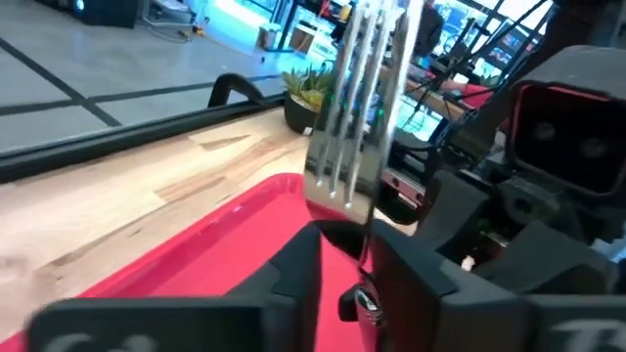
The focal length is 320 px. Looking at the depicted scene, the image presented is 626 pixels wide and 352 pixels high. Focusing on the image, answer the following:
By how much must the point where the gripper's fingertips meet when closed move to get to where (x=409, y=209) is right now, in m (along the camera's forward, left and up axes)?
(0.097, -0.051, -0.001)

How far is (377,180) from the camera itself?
0.323 ft

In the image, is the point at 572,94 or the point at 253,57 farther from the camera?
the point at 253,57

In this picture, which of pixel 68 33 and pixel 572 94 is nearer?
pixel 572 94

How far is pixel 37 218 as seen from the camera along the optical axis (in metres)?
0.261

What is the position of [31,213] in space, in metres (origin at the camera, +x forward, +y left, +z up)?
(0.262, 0.237, -0.029)

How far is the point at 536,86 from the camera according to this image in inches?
5.08

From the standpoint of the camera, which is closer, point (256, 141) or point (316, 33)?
point (256, 141)

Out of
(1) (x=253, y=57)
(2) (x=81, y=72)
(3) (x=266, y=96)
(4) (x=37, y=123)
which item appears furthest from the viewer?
(1) (x=253, y=57)

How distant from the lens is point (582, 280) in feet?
0.357

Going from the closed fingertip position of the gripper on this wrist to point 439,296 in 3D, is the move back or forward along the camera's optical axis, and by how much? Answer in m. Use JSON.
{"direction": "back", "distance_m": 0.051}

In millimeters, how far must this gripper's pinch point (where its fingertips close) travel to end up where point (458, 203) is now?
65

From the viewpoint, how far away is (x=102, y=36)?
241.7 cm

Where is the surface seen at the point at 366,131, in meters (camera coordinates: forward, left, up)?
(0.098, -0.016, 0.015)

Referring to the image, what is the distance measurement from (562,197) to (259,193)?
298 millimetres

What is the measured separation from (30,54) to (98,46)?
48.8 centimetres

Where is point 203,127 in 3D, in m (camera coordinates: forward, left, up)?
(0.482, 0.170, 0.079)

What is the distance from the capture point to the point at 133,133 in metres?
0.377

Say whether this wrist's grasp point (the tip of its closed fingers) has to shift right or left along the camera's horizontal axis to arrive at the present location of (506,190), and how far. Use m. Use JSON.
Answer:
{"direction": "right", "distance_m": 0.079}

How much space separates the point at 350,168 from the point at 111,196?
30.0 cm

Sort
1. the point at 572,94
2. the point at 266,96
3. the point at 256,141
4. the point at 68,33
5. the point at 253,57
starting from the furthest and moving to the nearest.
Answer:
the point at 253,57 → the point at 68,33 → the point at 266,96 → the point at 256,141 → the point at 572,94

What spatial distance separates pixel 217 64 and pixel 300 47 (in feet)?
3.887

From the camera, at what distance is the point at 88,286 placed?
23.6 centimetres

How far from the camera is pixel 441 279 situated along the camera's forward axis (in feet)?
0.212

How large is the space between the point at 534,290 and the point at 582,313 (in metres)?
0.091

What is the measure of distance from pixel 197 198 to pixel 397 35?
0.315 meters

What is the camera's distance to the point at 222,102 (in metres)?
0.594
